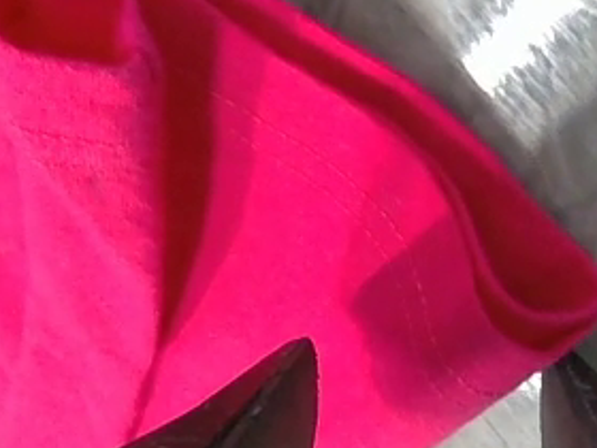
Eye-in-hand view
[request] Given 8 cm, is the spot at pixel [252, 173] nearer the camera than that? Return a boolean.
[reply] false
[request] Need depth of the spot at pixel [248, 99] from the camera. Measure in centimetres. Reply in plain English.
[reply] From the viewpoint of this photo, the spot at pixel [248, 99] is 13.6 cm away.
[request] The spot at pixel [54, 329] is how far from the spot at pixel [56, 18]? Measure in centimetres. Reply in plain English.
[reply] In the real scene, the spot at pixel [56, 18] and the spot at pixel [54, 329] are separated by 13.0 cm, point to point.
